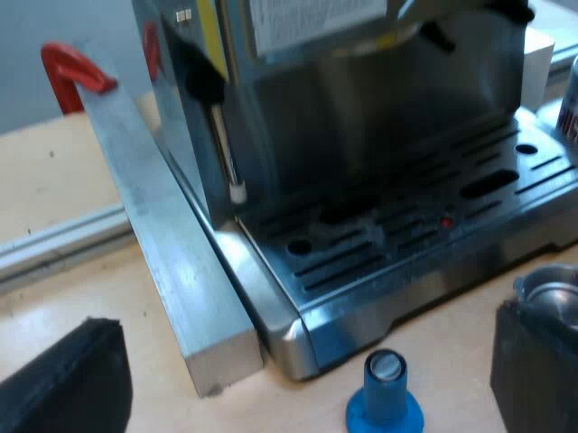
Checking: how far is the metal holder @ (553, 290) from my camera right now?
40.8 cm.
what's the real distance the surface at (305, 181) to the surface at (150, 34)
16.4 cm.
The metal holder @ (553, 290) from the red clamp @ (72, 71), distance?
56.2 cm.
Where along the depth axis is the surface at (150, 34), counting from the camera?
40.7 cm.
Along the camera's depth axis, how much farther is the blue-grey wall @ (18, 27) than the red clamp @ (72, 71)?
25.2 cm.
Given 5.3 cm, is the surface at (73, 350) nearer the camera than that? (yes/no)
No.
